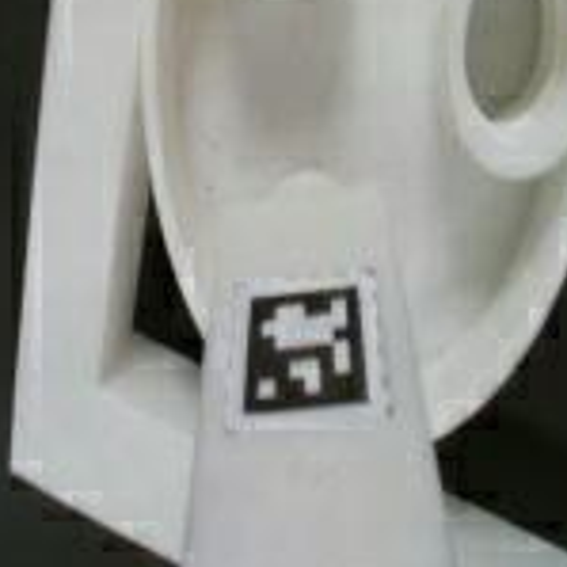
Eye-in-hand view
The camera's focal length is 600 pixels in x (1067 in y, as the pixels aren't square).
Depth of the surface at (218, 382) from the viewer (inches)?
I'd say 4.2 in.
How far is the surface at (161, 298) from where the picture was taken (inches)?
The surface at (161, 298) sits about 6.8 in away.
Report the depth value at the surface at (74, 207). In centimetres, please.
The surface at (74, 207) sits about 14.1 cm away.
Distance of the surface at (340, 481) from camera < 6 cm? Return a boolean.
false
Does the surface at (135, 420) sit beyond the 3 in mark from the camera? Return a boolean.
true
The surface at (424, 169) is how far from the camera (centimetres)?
That's 16.0 cm.
